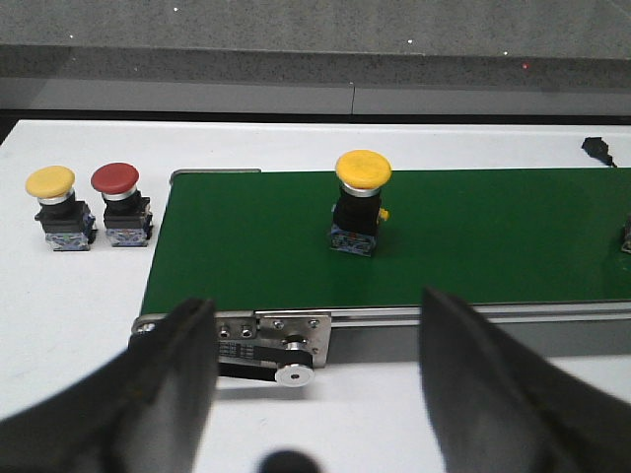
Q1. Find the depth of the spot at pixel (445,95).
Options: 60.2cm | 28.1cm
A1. 60.2cm

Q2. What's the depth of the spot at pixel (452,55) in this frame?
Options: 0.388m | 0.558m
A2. 0.558m

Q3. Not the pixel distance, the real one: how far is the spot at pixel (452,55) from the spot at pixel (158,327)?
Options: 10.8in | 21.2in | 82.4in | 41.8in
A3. 21.2in

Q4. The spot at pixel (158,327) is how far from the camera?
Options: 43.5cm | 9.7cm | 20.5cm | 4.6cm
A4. 9.7cm

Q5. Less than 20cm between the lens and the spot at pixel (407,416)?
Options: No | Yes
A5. No

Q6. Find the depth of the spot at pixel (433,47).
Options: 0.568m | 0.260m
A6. 0.568m

